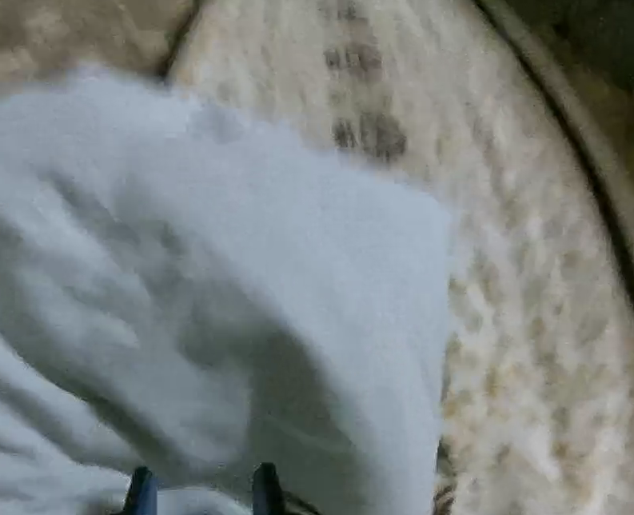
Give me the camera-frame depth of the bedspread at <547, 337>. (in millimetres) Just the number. 220
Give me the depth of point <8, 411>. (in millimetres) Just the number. 120
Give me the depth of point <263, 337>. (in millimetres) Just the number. 139
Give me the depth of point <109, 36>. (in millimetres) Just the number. 348
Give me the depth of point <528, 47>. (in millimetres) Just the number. 435
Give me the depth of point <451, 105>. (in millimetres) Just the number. 336
